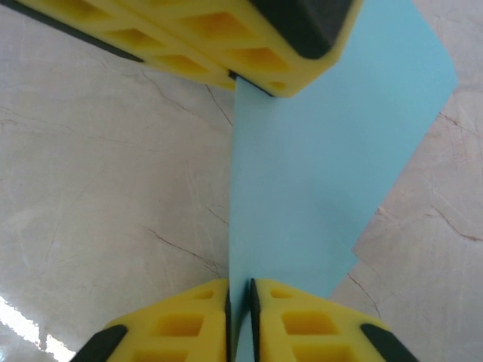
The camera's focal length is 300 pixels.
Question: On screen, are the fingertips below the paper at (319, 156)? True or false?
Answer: True

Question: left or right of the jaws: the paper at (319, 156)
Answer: right

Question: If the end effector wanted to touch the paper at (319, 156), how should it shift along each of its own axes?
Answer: Right 3.1 centimetres, up 2.9 centimetres, forward 4.5 centimetres

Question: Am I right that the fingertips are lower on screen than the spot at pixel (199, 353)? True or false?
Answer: False

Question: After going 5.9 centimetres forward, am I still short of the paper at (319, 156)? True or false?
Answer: False

